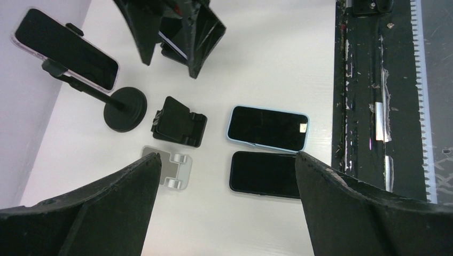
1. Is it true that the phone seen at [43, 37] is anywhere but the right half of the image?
yes
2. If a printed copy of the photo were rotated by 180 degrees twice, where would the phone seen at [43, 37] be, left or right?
left
